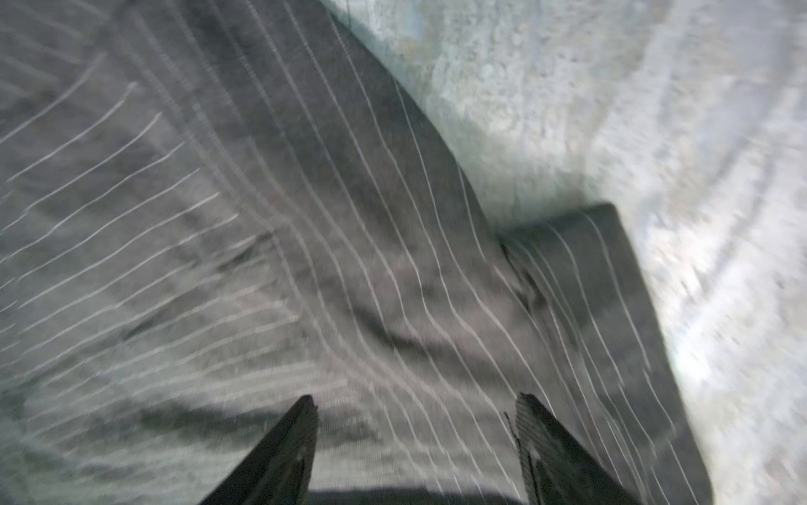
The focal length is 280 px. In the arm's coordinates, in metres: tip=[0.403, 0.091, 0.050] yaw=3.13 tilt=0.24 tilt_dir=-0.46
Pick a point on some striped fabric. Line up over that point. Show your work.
Striped fabric: pixel (250, 249)
Going straight down, the gripper lands at: (424, 339)
Gap right in the picture ≈ -0.081 m
Gap up in the picture ≈ 0.033 m
Picture right, in the arm's axes = (cos(yaw), sin(yaw)) = (cos(3.13), sin(3.13)) = (-1.000, 0.012)
Picture up, in the arm's axes = (-sin(yaw), cos(yaw)) = (-0.012, -1.000)
Move = gap right × picture right + gap up × picture up = -0.081 × (-1.000, 0.012) + 0.033 × (-0.012, -1.000) = (0.081, -0.034) m
Goal = tip + move = (0.403, 0.091) + (0.081, -0.034) = (0.484, 0.057) m
Length of the move = √(0.081² + (-0.034)²) = 0.088 m
Lined up already (within 0.02 m)? 0.088 ≥ 0.02, so no
